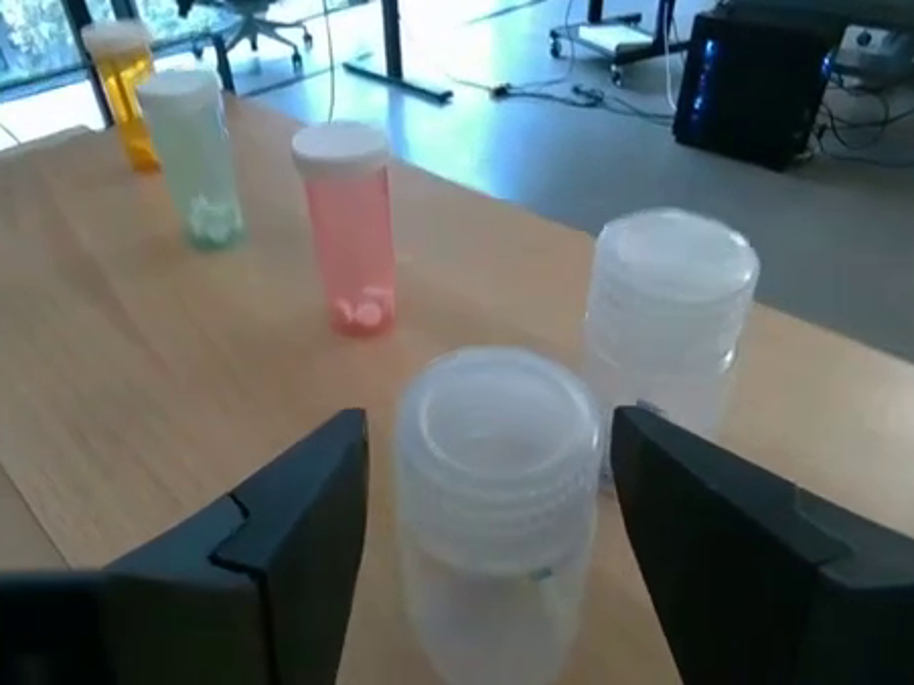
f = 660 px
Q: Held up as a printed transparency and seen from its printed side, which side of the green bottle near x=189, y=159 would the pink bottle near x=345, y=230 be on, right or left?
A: Right
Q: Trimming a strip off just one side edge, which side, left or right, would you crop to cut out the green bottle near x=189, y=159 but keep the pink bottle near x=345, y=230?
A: Left
